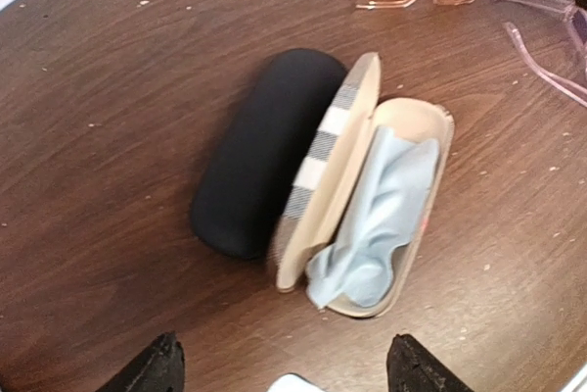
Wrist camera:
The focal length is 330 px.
For the fingertips to be even with the light blue cloth seen at [383, 215], the arm must advance 0.12 m.
The lateral shift required before the jaws line up with the light blue cloth seen at [383, 215] is 0.07 m right.
